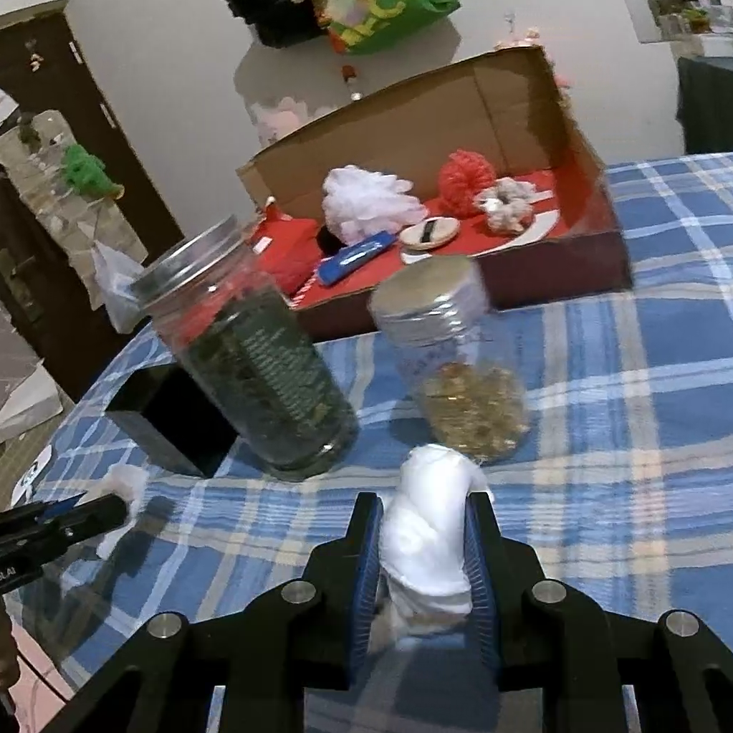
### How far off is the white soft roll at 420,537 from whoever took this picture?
The camera is 11.1 centimetres from the white soft roll at 420,537.

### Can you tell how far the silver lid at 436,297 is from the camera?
Estimated at 13.9 centimetres.

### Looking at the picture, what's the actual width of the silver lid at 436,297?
Maybe 3.8 centimetres.

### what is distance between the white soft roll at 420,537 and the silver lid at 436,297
7.4 centimetres

